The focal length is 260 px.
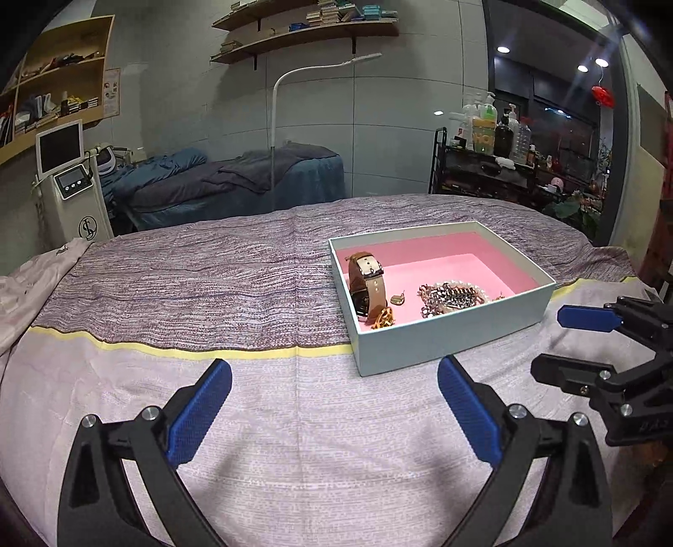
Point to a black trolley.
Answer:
[483, 168]

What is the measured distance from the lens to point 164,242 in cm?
42.9

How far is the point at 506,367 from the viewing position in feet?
0.551

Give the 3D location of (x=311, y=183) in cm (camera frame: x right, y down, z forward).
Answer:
(-9.5, -40.7, 98.0)

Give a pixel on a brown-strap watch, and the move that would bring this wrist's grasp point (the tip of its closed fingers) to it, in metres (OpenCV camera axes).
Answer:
[369, 286], offset (0.029, -0.034, 0.087)

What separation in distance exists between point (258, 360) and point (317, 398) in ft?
0.218

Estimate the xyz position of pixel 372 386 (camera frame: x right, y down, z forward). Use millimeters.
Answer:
(28, 76, 183)

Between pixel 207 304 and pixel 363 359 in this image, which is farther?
pixel 207 304

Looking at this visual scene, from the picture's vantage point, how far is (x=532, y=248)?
1.272ft

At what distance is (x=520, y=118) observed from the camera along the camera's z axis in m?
0.589

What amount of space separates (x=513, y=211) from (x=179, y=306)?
654mm

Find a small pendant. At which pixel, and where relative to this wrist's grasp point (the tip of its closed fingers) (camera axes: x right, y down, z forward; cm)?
(398,300), offset (6.6, -1.9, 13.2)

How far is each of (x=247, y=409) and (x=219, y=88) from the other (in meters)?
2.133

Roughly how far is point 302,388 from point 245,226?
0.387 metres

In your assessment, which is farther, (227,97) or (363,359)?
(227,97)

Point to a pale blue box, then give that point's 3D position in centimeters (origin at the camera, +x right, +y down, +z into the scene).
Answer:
[454, 337], at (9.3, 4.1, 18.4)

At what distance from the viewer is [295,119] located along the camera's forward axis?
1.357 metres

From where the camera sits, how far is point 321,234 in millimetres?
403

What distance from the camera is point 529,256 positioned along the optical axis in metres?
0.337

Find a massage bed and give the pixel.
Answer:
[235, 180]

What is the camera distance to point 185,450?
0.061 m

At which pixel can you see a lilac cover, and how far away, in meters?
(294, 442), 0.146 meters

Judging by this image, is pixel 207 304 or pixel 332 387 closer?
pixel 332 387
